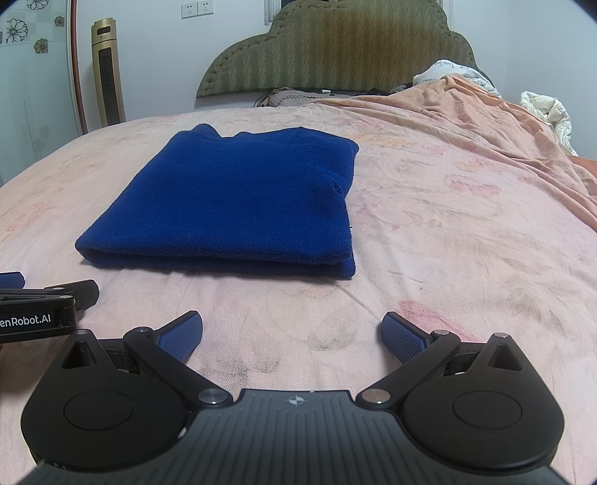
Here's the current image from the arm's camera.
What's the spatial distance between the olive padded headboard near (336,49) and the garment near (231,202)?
About 149.5 cm apart.
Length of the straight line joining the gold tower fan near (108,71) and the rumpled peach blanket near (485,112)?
It's about 149.3 cm.
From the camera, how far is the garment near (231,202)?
About 20.3 cm.
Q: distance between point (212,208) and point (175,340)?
About 11.7 cm.
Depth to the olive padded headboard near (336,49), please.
Roughly 121.7 cm.
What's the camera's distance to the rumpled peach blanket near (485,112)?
53.1 cm, roughly.
